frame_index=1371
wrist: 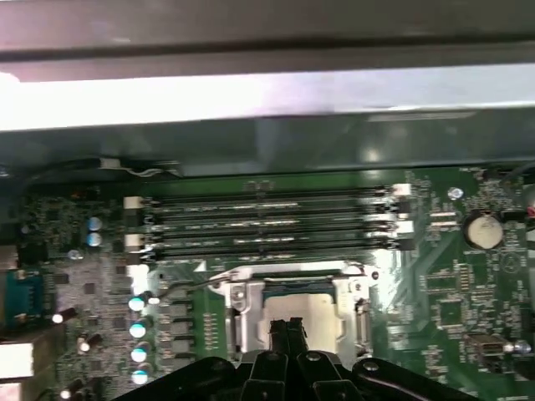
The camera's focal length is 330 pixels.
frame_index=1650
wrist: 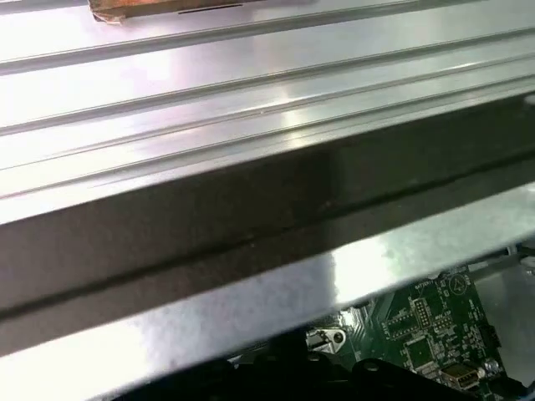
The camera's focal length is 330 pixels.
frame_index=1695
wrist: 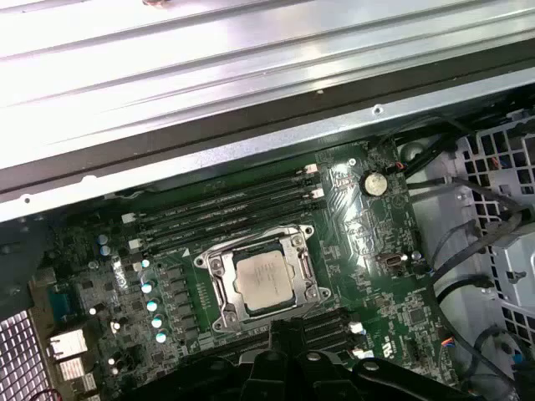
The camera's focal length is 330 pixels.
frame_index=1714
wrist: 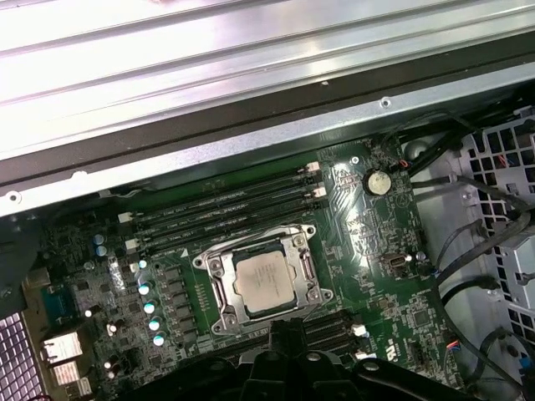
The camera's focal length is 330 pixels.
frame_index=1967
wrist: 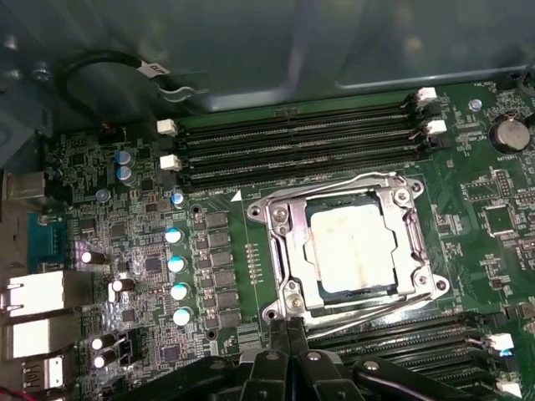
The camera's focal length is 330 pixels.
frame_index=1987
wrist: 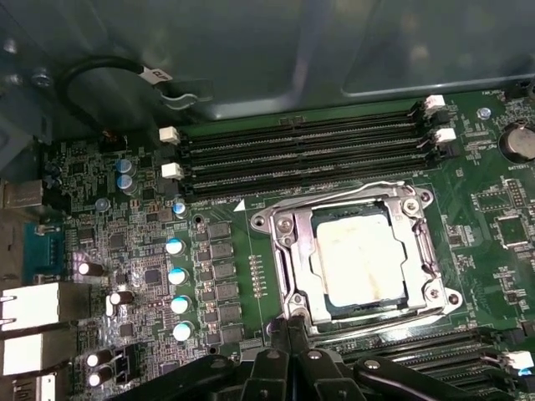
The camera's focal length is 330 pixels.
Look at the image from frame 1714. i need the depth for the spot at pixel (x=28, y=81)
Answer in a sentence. I'd estimate 0.272 m.
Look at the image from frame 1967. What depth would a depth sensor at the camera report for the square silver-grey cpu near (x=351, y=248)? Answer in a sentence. I'd estimate 0.175 m.
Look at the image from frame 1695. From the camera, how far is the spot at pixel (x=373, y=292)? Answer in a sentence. The spot at pixel (x=373, y=292) sits about 0.286 m away.
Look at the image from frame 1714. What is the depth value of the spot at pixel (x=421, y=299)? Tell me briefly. 0.284 m.
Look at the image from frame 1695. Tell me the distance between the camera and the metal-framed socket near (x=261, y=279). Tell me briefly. 0.269 m from the camera.
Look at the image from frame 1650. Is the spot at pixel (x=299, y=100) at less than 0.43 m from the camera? Yes
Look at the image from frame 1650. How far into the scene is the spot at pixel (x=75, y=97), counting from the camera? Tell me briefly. Somewhere near 0.199 m.
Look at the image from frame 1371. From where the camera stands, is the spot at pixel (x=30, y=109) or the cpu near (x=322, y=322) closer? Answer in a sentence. The spot at pixel (x=30, y=109) is closer to the camera.
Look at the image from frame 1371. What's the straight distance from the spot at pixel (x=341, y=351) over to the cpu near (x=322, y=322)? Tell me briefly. Roughly 0.020 m.
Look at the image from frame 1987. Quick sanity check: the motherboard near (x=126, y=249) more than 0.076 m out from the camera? Yes
